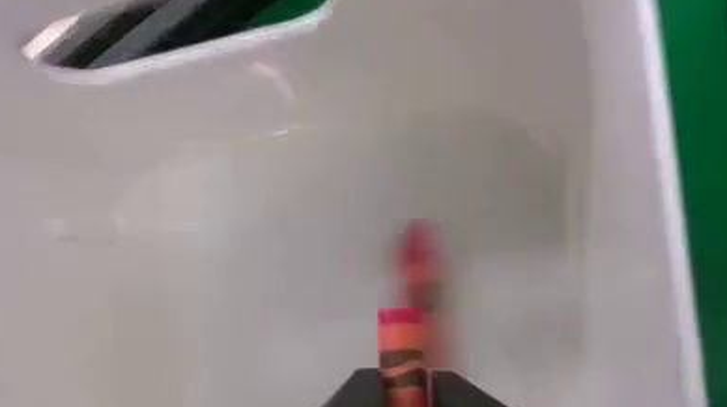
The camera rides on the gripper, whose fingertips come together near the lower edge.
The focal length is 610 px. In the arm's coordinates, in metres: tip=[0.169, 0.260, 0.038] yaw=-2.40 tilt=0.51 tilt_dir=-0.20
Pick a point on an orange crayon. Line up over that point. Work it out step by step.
Orange crayon: at (399, 331)
Spot straight below the gripper: (445, 378)
Error right in the picture ≈ 0.002 m
Error up in the picture ≈ 0.012 m
Picture right, in the arm's axes = (cos(yaw), sin(yaw)) = (cos(-2.40), sin(-2.40)) = (-0.737, -0.675)
Picture up, in the arm's axes = (-sin(yaw), cos(yaw)) = (0.675, -0.737)
Move = error right × picture right + error up × picture up = 0.002 × (-0.737, -0.675) + 0.012 × (0.675, -0.737) = (0.007, -0.010) m
New position = tip + move = (0.169, 0.260) + (0.007, -0.010) = (0.176, 0.250) m
Length of the move = √(0.007² + (-0.010)²) = 0.012 m
Lined up before the move (within 0.02 m)? 0.012 < 0.02, so yes
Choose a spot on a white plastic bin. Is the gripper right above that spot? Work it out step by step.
White plastic bin: at (146, 353)
Spot straight below the gripper: (445, 378)
Error right in the picture ≈ -0.076 m
Error up in the picture ≈ 0.006 m
Picture right, in the arm's axes = (cos(yaw), sin(yaw)) = (cos(-2.40), sin(-2.40)) = (-0.737, -0.675)
Picture up, in the arm's axes = (-sin(yaw), cos(yaw)) = (0.675, -0.737)
Move = error right × picture right + error up × picture up = -0.076 × (-0.737, -0.675) + 0.006 × (0.675, -0.737) = (0.060, 0.047) m
New position = tip + move = (0.169, 0.260) + (0.060, 0.047) = (0.229, 0.307) m
Length of the move = √(0.060² + 0.047²) = 0.076 m
Lined up (within 0.02 m)? 0.076 ≥ 0.02, so no
